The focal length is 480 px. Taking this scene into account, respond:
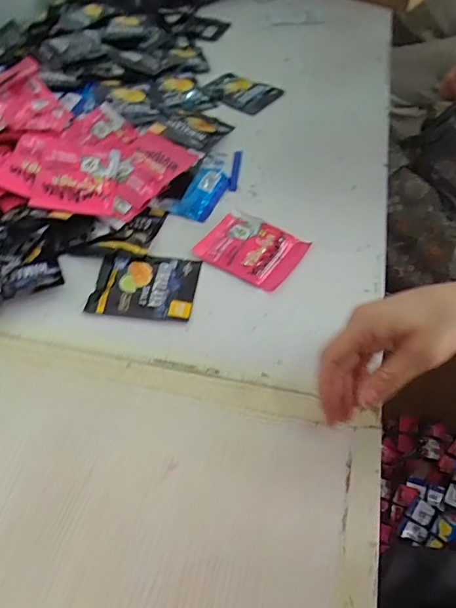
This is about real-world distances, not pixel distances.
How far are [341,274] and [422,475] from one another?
72.4 cm

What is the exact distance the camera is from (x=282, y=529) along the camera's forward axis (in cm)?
35.5

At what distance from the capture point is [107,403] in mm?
414

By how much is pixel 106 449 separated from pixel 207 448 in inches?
3.20

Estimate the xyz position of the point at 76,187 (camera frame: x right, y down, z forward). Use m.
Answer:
(-0.174, -0.134, 0.551)

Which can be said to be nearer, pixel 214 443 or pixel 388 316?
pixel 388 316

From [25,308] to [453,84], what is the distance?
70.9 cm

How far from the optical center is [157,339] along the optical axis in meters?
0.459

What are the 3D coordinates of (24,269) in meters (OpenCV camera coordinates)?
(-0.217, -0.037, 0.511)

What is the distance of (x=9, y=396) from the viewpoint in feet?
1.359

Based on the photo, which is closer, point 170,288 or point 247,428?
point 247,428

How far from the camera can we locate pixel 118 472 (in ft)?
1.229

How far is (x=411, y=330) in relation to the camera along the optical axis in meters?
0.329

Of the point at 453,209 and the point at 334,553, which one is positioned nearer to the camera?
the point at 334,553

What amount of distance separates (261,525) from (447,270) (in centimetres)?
58.8

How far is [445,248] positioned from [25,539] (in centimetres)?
69.5

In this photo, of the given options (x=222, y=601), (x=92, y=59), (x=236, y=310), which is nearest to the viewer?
(x=222, y=601)

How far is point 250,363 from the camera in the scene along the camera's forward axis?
0.440 meters

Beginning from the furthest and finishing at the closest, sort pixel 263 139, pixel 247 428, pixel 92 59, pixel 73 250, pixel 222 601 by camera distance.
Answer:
1. pixel 92 59
2. pixel 263 139
3. pixel 73 250
4. pixel 247 428
5. pixel 222 601

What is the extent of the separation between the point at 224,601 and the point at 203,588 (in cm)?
1.6

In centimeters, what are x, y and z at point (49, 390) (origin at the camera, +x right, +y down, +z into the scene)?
(-15.7, 7.6, 42.1)

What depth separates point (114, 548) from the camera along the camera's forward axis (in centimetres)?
34.4

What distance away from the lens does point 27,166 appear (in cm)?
55.3
